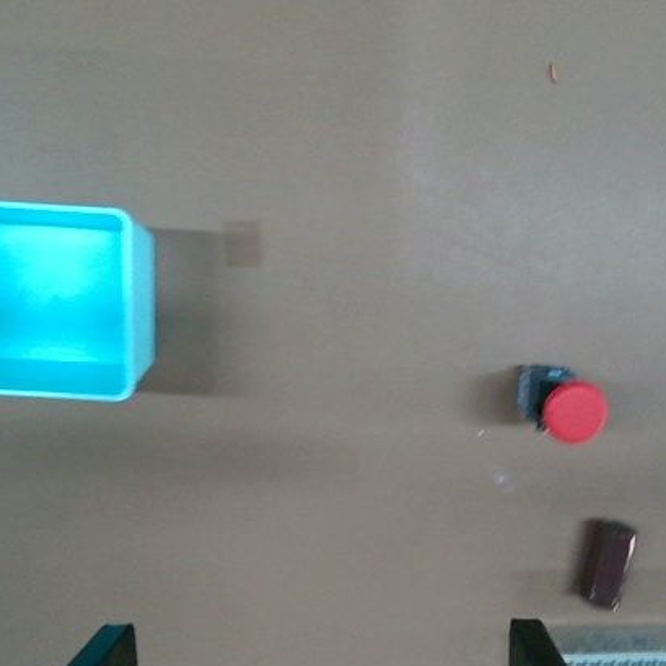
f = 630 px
Is the gripper's left side, from the camera's view, the side facing the red button located at 573,411?
(A) yes
(B) no
(B) no
Suppose you trimmed away the right half of the picture. Would most of the cyan box located at 5,297 remain?
(A) no
(B) yes
(B) yes
